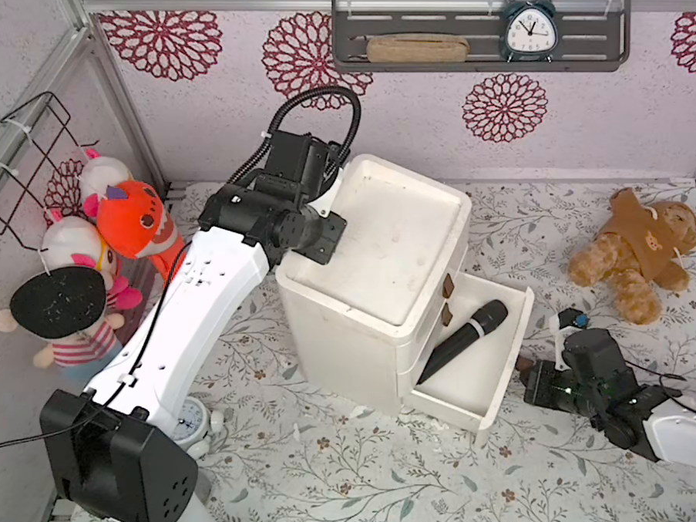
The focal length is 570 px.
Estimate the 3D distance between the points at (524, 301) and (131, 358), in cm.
65.8
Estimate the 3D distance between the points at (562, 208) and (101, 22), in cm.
93.2
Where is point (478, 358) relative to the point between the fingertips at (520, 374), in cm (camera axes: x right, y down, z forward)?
-6.0, -1.1, 6.5
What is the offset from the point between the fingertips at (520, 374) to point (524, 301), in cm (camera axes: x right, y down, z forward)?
1.6, -11.1, 5.1
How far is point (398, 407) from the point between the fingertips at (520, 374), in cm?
20.2
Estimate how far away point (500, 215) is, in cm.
118.8
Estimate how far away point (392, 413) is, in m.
0.912
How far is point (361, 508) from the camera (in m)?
0.824
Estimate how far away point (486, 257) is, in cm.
111.6
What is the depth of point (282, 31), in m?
1.013
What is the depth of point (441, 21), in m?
0.957
